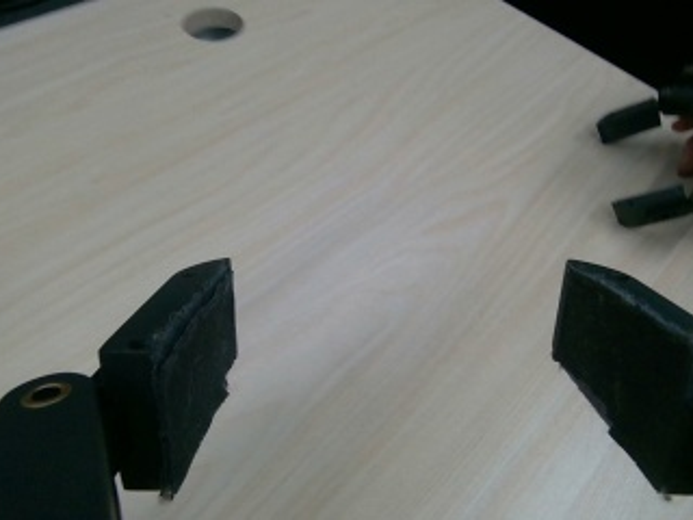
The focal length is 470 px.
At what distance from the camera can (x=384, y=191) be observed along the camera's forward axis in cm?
31.5

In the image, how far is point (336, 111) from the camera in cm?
35.1

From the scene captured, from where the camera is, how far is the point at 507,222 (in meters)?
0.313

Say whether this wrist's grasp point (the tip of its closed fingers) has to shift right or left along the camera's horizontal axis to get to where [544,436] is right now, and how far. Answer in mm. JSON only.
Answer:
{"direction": "right", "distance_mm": 90}

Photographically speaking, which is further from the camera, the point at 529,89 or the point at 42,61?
the point at 529,89

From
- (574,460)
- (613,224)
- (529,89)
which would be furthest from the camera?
(529,89)

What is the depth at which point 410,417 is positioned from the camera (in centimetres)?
23.8

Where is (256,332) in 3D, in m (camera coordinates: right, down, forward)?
(-0.048, 0.039, 0.254)

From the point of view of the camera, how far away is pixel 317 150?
1.078 feet

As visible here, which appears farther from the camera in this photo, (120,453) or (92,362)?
(92,362)

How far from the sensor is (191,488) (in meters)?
0.212

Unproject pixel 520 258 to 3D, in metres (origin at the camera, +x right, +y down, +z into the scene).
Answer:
(0.111, -0.001, 0.297)

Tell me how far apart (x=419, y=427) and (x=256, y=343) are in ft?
0.310

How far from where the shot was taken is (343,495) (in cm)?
21.7

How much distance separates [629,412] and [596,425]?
197 millimetres

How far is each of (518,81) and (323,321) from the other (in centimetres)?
27.8

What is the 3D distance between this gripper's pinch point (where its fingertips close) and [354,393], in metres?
0.142

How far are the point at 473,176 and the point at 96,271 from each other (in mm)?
248

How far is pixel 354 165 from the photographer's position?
325 millimetres

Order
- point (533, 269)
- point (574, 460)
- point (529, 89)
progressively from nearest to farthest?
1. point (574, 460)
2. point (533, 269)
3. point (529, 89)

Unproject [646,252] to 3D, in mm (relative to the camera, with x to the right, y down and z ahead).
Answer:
(201, -5, 310)

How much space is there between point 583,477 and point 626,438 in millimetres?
185

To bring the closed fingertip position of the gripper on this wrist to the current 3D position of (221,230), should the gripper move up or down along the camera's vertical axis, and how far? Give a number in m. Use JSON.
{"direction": "up", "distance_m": 0.025}

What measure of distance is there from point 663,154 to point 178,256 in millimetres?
367

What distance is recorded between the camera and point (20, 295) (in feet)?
0.827

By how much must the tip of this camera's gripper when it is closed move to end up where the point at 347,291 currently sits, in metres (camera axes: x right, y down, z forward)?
(-0.011, 0.011, 0.159)

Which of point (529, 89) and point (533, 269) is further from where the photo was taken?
point (529, 89)
